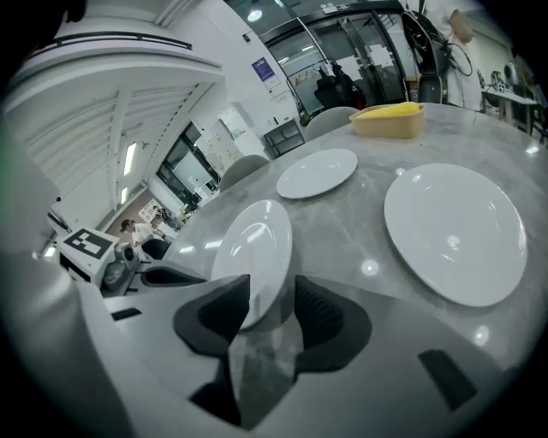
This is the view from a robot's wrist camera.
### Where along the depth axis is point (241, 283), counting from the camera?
3 in

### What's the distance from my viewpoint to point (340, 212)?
6 in

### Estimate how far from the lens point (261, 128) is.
100 in

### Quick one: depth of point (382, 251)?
3 in

